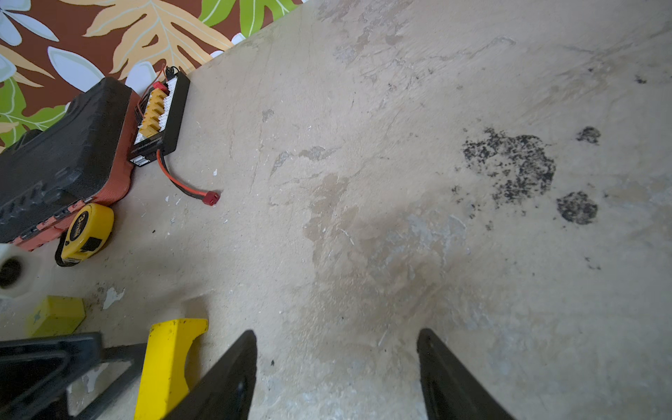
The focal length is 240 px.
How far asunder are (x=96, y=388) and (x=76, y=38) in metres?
0.460

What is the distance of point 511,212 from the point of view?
14.9cm

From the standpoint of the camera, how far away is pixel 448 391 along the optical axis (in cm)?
7.2

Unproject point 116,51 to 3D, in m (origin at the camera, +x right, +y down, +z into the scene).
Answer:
(-0.357, -0.240, 0.384)

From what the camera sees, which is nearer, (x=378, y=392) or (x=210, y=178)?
(x=378, y=392)

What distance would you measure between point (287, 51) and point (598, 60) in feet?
0.986

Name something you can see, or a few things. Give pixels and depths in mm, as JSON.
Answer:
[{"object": "small yellow block", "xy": [56, 315], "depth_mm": 235}]

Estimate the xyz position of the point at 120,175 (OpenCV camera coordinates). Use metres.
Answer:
(-0.278, -0.040, 0.306)

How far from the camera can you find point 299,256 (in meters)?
0.190

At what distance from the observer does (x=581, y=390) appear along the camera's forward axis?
111 millimetres

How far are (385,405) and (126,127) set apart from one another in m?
0.439

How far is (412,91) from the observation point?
0.696 feet

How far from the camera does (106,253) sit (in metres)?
0.284

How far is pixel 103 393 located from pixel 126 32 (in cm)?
45.5

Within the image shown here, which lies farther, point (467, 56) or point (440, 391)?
point (467, 56)

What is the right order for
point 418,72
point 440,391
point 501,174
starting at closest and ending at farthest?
point 440,391, point 501,174, point 418,72

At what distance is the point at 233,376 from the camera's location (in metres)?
0.075

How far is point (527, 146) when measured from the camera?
6.30 inches
